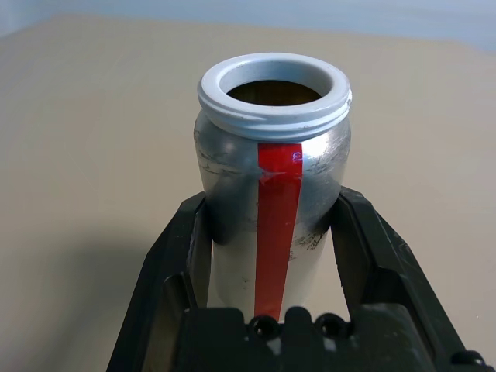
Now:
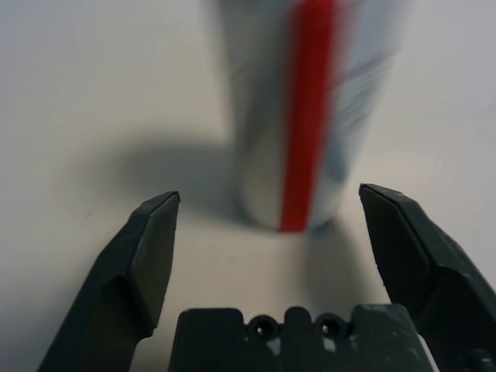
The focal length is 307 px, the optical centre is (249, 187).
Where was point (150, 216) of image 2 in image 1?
on the gripper
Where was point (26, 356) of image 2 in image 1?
out of view
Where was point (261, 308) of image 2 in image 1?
out of view
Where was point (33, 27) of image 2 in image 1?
[102, 115]
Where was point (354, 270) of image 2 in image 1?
out of view
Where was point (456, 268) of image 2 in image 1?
on the gripper
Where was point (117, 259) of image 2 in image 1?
on the gripper
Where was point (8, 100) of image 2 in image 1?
[85, 186]
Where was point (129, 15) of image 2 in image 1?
[188, 119]
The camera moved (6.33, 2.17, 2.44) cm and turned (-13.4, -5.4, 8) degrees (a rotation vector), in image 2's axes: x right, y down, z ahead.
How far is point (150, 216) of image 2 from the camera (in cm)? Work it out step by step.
Match in image 1: it moves with the camera, so can't triangulate
Depth ≈ 9.4 cm
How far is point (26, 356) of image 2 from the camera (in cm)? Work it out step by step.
Match in image 1: out of view, so can't triangulate
Depth ≈ 10.8 cm
